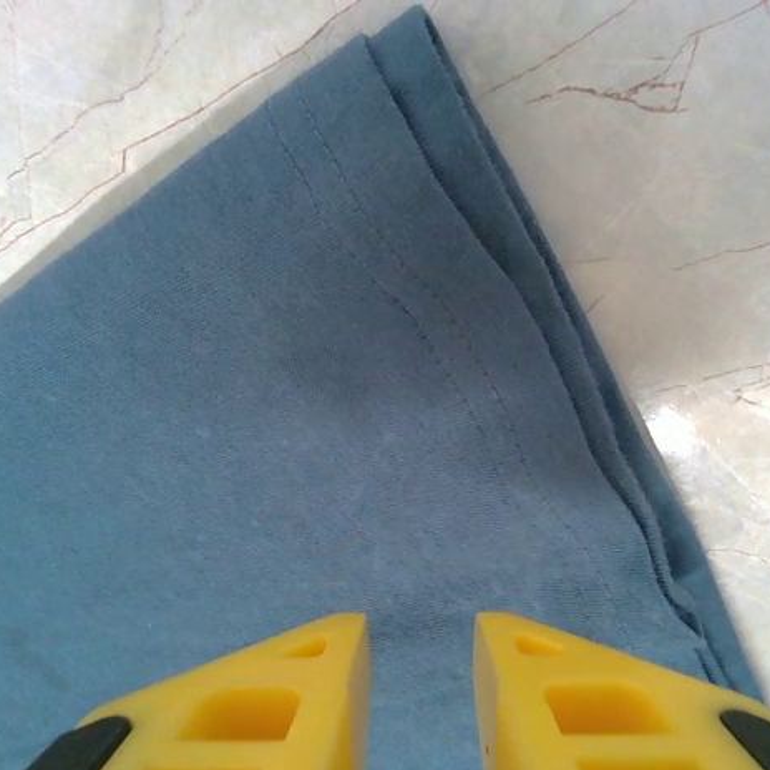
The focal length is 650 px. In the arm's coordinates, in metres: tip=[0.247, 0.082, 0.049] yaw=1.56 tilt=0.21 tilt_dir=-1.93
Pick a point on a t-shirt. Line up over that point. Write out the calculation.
T-shirt: at (251, 415)
Going straight down, the gripper lands at: (456, 506)
Error right in the picture ~ -0.041 m
Error up in the picture ~ 0.017 m
Picture right, in the arm's axes = (cos(yaw), sin(yaw)) = (cos(1.56), sin(1.56)) = (0.011, 1.000)
Picture up, in the arm's axes = (-sin(yaw), cos(yaw)) = (-1.000, 0.011)
Move = error right * picture right + error up * picture up = -0.041 * (0.011, 1.000) + 0.017 * (-1.000, 0.011) = (-0.017, -0.041) m
New position = tip + move = (0.247, 0.082) + (-0.017, -0.041) = (0.230, 0.041) m
Distance to move = sqrt((-0.017)**2 + (-0.041)**2) = 0.044 m
Already lined up (within 0.02 m)? 0.044 >= 0.02, so no
